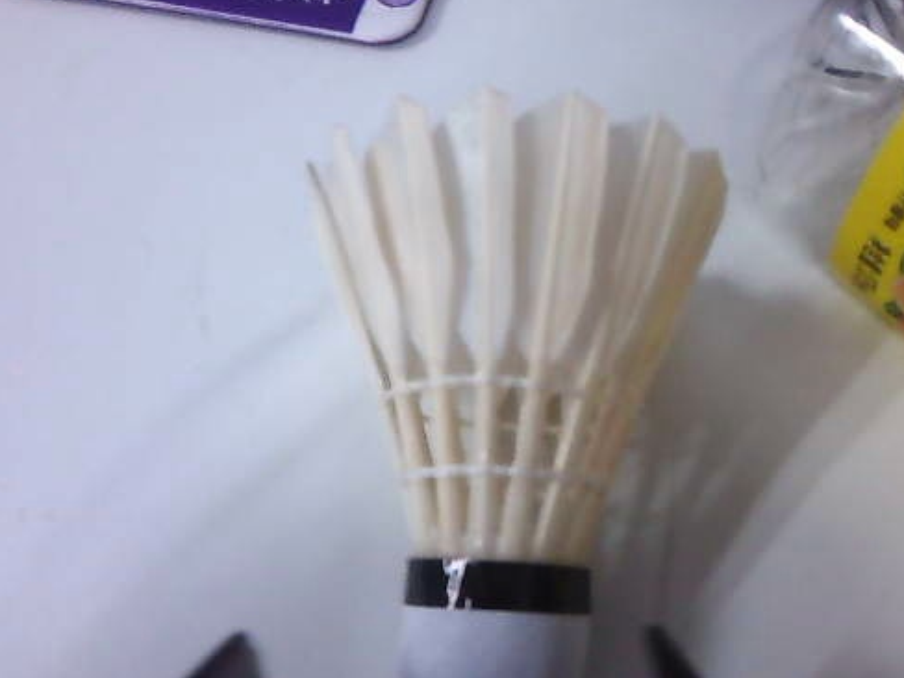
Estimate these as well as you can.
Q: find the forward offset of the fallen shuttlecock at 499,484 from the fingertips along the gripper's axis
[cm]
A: roughly 2.3 cm
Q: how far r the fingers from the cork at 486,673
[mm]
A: roughly 16 mm
